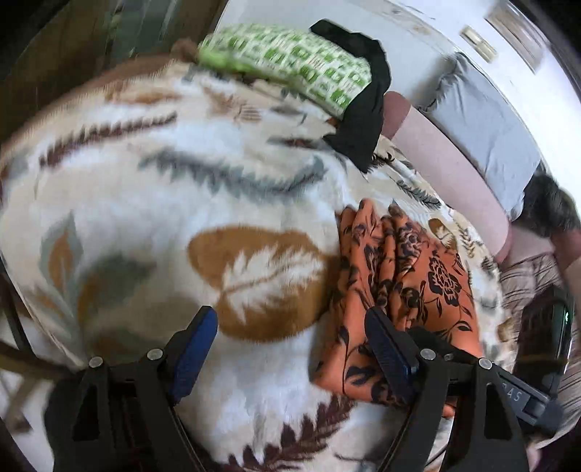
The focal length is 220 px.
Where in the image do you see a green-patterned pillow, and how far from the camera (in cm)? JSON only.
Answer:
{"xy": [290, 69], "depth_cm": 38.9}

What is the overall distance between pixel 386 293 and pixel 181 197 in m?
0.23

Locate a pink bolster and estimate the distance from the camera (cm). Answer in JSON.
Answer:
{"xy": [446, 174], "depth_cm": 56.5}

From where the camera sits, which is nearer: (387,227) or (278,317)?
(278,317)

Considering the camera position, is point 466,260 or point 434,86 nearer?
point 466,260

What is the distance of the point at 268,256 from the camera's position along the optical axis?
206 millimetres

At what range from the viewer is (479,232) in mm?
597

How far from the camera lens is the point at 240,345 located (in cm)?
15.4

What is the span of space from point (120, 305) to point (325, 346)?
0.17 m

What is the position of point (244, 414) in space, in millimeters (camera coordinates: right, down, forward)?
(-33, 121, 128)

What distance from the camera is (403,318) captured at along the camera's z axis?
0.632 ft

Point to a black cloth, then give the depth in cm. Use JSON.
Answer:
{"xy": [363, 108], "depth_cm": 43.0}

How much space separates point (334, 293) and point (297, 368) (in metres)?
0.08

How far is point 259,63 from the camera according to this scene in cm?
37.6

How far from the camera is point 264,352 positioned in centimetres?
15.8

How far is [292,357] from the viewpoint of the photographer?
6.53 inches

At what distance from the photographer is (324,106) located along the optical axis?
0.45 m

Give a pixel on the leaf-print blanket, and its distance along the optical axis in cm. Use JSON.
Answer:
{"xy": [181, 203], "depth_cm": 19.2}

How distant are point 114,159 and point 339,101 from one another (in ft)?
1.55

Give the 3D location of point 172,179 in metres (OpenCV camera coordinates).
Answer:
(-0.122, -0.072, 0.201)

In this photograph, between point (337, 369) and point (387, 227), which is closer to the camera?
point (337, 369)

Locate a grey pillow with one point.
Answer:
[483,123]
